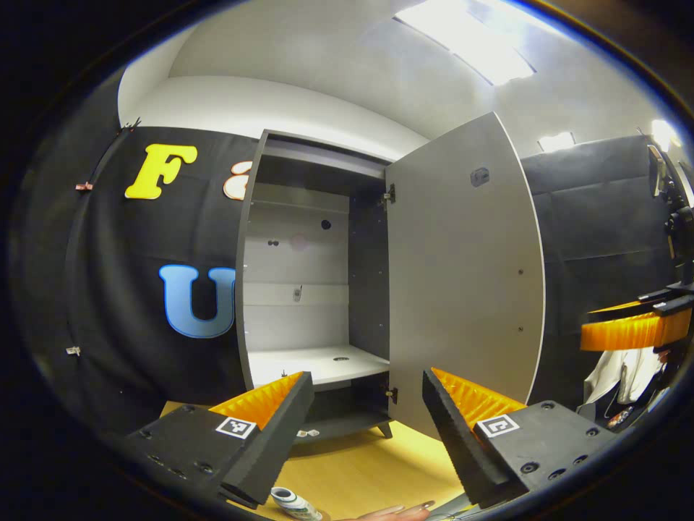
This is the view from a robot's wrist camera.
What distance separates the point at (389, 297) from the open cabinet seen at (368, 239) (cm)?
22.7 cm
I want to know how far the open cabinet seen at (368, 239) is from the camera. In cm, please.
70.8 cm
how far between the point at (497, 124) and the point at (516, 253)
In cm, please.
25.9 cm
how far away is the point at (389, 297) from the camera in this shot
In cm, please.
58.2 cm
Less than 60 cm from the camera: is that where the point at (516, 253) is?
yes
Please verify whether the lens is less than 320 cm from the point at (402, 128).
yes
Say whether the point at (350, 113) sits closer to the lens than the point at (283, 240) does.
no
